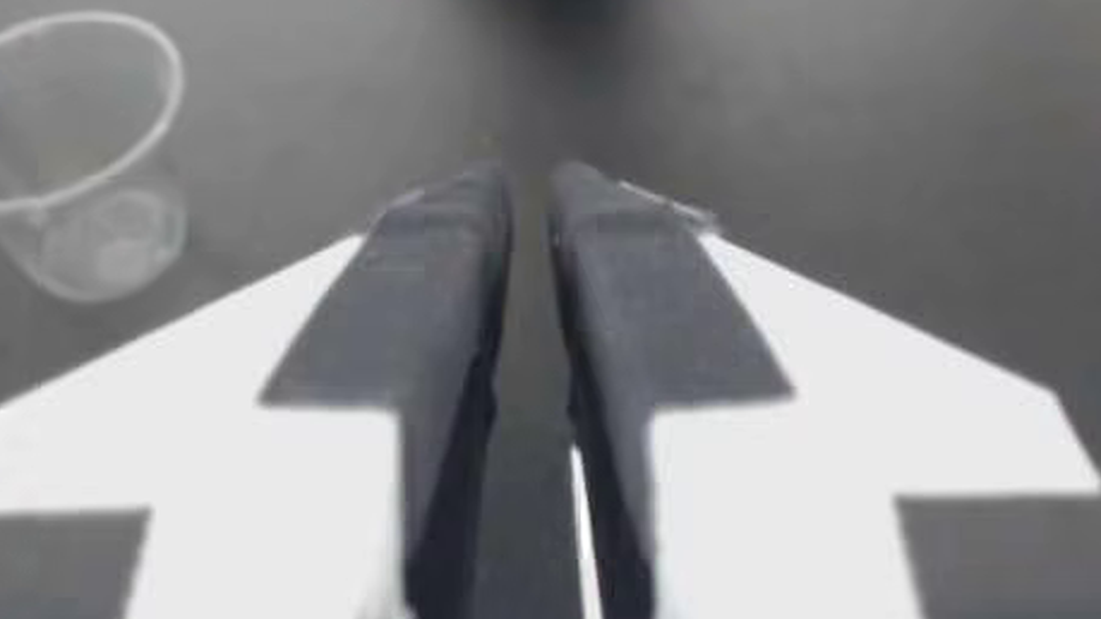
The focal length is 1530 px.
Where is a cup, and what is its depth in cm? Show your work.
Pixel: (34, 137)
Edge pixels: (41, 21), (46, 289)
Apparent size = √((46 − 41)² + (289 − 21)²) = 268 px
Physical size ≈ 9.5 cm
Depth = focal length × physical size / apparent size = 1530 × 9.5 / 268 = 54.2 cm
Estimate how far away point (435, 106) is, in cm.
57.6
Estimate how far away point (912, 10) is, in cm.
58.3
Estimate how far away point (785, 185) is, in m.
0.530
